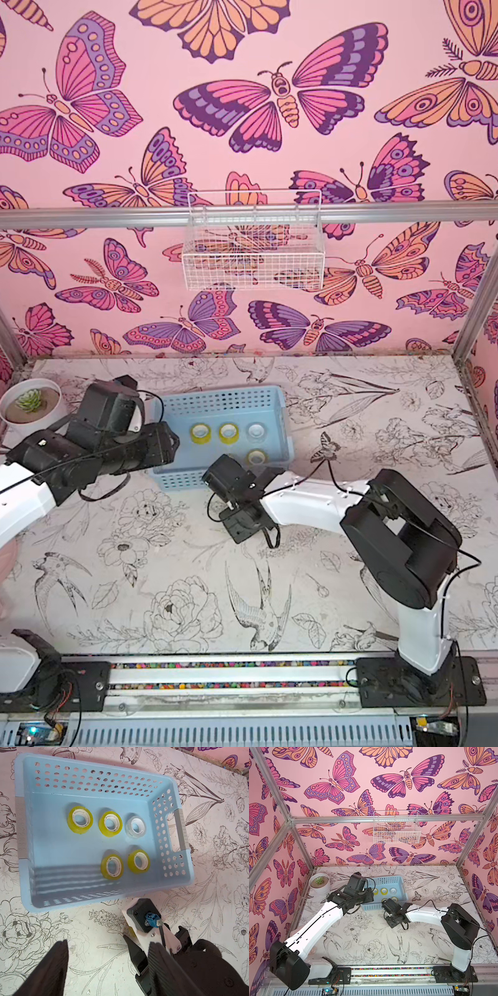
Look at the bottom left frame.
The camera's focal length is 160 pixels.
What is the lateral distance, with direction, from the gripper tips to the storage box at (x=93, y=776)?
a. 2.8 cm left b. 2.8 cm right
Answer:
a
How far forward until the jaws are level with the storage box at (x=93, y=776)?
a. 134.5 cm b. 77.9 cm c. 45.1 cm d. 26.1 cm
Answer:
d
